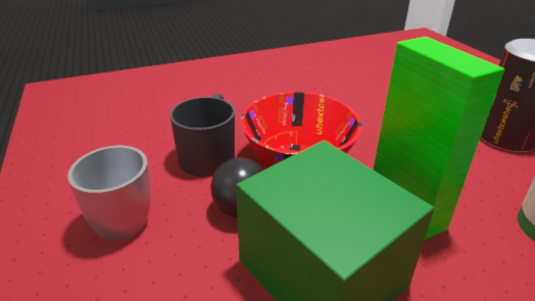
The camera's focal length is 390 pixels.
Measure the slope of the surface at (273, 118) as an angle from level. 66°
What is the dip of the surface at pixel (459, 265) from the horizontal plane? 0°
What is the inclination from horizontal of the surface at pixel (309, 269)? 90°
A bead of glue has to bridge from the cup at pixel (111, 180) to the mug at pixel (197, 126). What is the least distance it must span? 5.5 centimetres
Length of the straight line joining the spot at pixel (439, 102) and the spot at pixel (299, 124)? 20.1 centimetres
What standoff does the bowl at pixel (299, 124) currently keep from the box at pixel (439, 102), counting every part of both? 2.1 centimetres
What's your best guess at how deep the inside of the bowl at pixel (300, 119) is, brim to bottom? 5.8 centimetres
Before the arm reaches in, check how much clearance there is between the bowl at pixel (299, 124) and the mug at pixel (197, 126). 0.7 centimetres
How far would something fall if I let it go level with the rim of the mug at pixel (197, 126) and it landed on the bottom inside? 6.1 centimetres
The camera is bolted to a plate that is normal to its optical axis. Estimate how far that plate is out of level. 54°
